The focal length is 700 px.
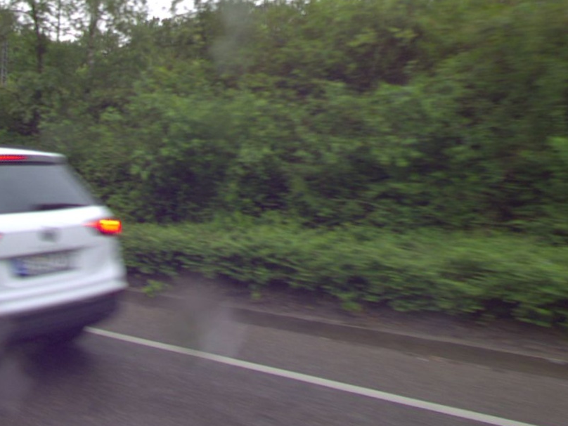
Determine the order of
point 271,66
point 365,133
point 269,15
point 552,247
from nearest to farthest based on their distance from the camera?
point 552,247 < point 365,133 < point 271,66 < point 269,15

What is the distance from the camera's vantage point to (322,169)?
26.9ft

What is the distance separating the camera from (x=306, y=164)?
8108 mm

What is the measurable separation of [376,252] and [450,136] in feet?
5.40

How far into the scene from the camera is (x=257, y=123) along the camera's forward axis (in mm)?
8645

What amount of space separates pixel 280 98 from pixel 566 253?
14.8 ft

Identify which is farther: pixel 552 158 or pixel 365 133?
pixel 365 133

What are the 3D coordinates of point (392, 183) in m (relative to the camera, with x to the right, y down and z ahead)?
(1.14, -0.32, 7.81)

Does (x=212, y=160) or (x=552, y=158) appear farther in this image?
(x=212, y=160)

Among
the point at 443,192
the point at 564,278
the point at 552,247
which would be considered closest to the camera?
the point at 564,278

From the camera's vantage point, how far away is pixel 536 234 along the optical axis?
23.0 ft

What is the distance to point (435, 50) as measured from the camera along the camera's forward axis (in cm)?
880

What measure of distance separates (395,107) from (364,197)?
1205mm

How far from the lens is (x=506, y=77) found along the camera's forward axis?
8223mm

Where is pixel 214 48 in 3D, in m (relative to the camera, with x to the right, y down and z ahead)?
(-1.19, -2.74, 11.83)

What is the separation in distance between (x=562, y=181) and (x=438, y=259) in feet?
5.22

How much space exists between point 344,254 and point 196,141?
2.70 meters

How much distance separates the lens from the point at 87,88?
1138 cm

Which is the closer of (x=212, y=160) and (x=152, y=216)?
(x=152, y=216)

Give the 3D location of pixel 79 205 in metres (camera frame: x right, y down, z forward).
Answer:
(-1.07, -0.03, 3.56)

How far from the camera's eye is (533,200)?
7.27 metres

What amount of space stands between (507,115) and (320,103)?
2.15m

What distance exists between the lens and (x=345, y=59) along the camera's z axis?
9220mm
